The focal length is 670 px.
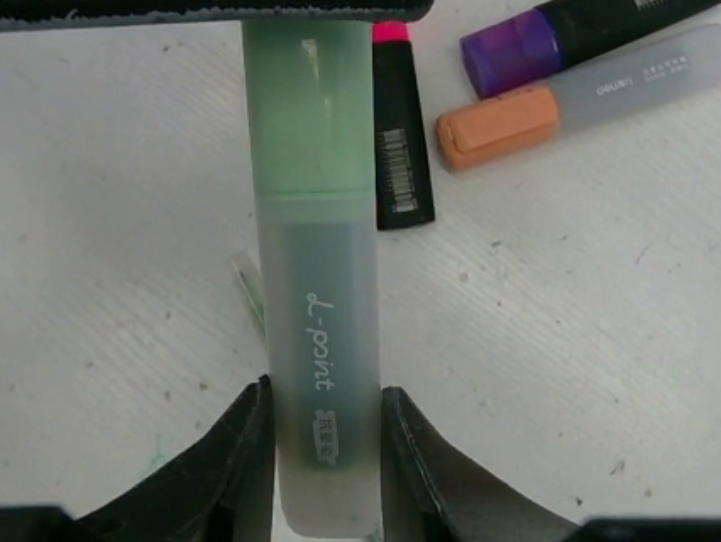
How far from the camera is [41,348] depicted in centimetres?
27.7

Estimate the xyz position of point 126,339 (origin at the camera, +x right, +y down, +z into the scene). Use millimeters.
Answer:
(-99, 29, 276)

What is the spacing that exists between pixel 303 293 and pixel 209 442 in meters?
0.035

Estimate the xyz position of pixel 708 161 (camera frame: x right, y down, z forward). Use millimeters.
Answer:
(139, -44, 272)

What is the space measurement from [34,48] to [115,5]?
0.244m

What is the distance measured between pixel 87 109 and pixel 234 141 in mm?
67

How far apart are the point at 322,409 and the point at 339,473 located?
15 millimetres

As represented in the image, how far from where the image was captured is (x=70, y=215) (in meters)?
0.281

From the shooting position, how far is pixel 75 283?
10.97 inches

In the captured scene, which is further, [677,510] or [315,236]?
[677,510]

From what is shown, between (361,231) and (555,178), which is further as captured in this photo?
(555,178)

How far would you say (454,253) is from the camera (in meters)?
0.274

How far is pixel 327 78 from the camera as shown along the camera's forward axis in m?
0.117

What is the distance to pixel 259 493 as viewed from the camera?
102 mm

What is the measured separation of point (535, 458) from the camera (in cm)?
26.7

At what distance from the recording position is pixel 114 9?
8.0 cm

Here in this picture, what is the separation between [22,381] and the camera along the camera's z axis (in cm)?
27.7

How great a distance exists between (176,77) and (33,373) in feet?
0.461

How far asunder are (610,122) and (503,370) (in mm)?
109

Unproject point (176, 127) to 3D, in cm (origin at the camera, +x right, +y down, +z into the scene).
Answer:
(-7.8, -6.1, 28.1)

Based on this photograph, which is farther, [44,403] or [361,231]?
[44,403]
